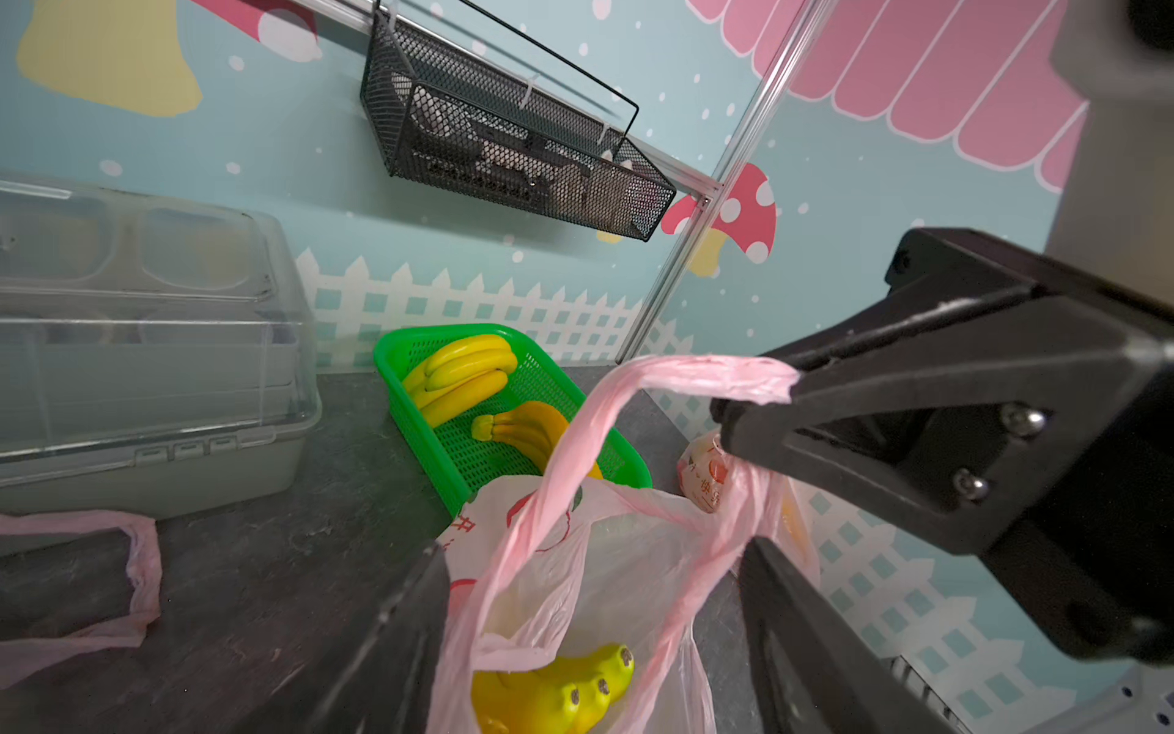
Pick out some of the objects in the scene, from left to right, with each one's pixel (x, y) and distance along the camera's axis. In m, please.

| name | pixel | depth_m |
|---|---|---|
| yellow banana | [457, 369] | 0.567 |
| green plastic basket | [458, 465] | 0.559 |
| yellow banana | [465, 396] | 0.581 |
| yellow banana | [468, 345] | 0.590 |
| yellow banana | [533, 435] | 0.587 |
| yellow banana | [551, 421] | 0.558 |

